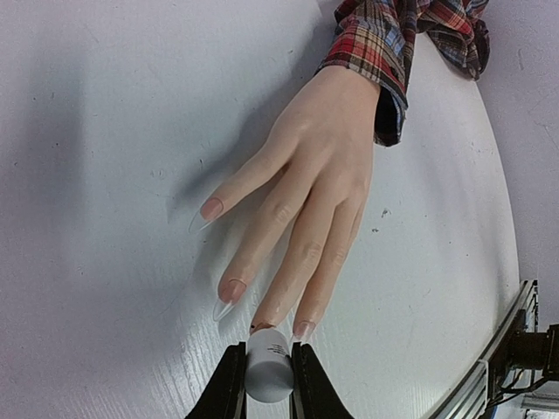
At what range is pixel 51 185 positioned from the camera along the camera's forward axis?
0.120 metres

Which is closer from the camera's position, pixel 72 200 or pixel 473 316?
pixel 72 200

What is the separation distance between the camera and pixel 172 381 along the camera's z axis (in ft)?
0.431

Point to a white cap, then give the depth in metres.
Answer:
(267, 365), 0.075 metres

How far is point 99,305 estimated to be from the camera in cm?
12.2

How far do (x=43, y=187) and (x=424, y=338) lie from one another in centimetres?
31.8

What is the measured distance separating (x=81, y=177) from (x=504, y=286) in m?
0.570

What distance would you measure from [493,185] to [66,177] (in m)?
0.549

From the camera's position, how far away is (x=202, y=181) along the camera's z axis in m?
0.161

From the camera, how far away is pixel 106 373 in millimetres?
115

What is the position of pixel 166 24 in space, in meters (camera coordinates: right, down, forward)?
(-0.071, -0.120, 0.165)

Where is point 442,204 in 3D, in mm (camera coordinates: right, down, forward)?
(186, 0, 289)

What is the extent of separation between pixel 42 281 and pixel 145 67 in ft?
0.430

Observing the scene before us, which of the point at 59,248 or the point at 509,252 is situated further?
the point at 509,252

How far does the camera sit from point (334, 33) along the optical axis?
249 mm

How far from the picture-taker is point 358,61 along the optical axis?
0.180 meters

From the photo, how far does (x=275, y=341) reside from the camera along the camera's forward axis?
0.089m

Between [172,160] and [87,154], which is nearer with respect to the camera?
[87,154]
